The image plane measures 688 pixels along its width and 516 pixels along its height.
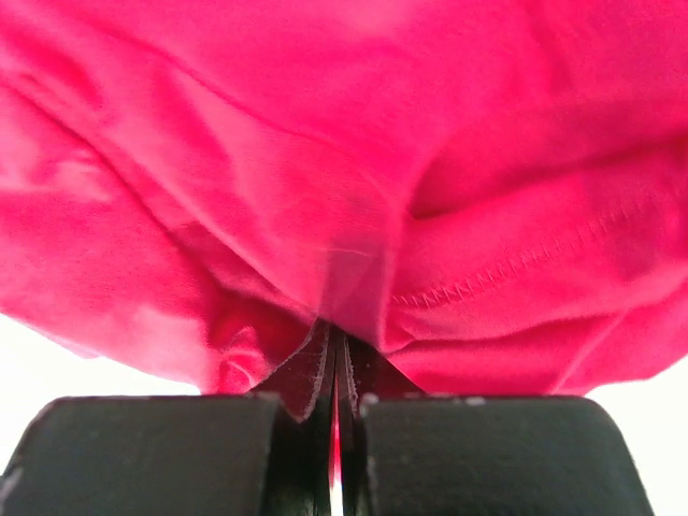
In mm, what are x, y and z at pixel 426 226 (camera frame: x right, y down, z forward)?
(23, -9, 117)

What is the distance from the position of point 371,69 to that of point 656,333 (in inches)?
4.99

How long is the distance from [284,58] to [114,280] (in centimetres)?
8.2

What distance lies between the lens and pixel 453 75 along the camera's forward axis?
0.100m

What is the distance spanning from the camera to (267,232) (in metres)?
0.120

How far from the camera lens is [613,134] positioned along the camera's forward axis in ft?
0.355

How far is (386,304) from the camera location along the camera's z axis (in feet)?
0.396

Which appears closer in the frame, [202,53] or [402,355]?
[202,53]

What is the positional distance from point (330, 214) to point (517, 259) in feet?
0.177

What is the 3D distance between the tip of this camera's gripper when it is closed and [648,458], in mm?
199

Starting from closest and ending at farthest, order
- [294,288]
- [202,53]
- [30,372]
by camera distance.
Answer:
1. [202,53]
2. [294,288]
3. [30,372]

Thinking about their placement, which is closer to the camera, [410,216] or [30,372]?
[410,216]

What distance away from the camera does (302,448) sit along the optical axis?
0.048 meters

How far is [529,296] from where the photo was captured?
0.398ft

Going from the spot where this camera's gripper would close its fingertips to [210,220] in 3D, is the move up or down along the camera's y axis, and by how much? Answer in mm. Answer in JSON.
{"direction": "up", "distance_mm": 32}

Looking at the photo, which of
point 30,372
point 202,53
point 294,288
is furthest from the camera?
point 30,372

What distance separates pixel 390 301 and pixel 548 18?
0.260 feet

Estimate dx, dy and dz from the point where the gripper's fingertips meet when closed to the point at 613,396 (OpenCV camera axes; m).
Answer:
(0.124, 0.041, 0.038)

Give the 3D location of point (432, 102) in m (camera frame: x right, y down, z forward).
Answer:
(0.022, -0.038, 0.103)

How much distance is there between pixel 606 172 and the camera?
0.373 feet

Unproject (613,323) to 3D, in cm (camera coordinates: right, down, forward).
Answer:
(8.7, 2.1, 13.4)

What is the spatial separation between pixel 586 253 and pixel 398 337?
0.059 metres

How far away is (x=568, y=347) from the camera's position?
0.439 ft

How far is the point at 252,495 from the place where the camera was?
0.030m

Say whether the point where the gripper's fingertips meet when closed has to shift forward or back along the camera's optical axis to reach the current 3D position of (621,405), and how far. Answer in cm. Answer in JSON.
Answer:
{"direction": "forward", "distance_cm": 4.3}

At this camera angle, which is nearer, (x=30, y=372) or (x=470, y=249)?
(x=470, y=249)
